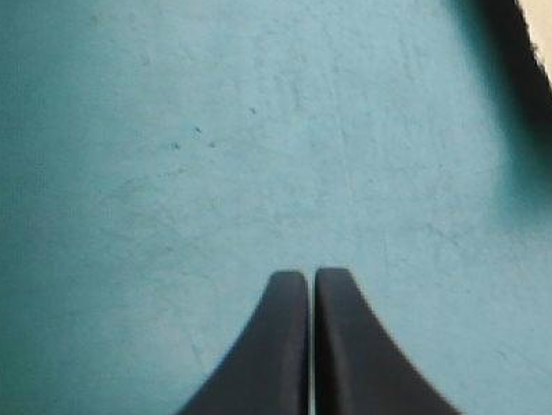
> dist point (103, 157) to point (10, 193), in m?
Straight line: 0.042 meters.
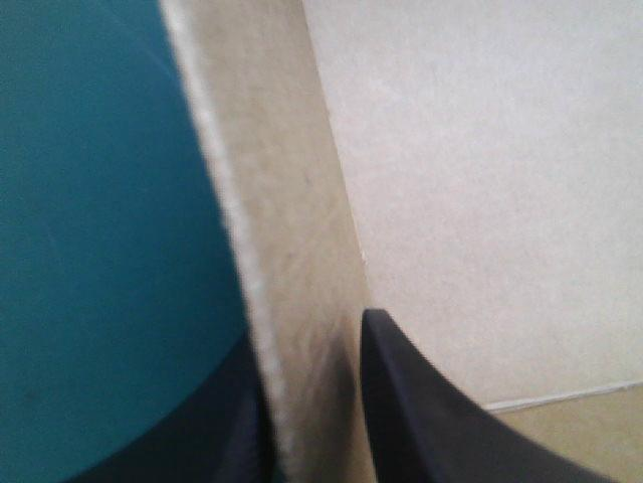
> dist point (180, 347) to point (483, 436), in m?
Straight line: 0.144 meters.
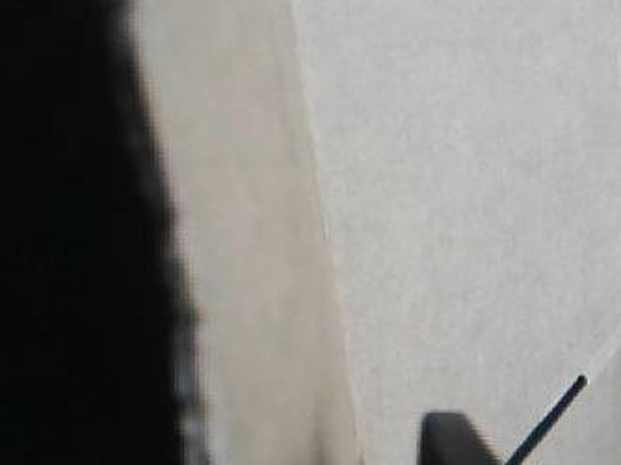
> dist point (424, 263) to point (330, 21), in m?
Straight line: 0.060 meters.
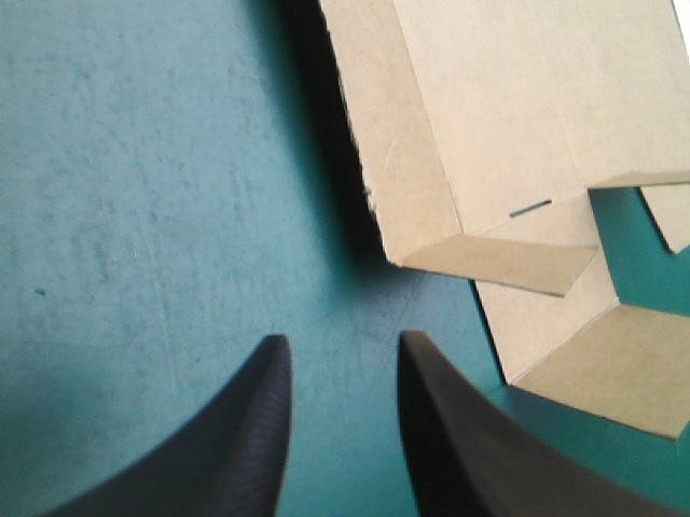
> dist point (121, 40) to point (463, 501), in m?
Straight line: 0.261 meters.
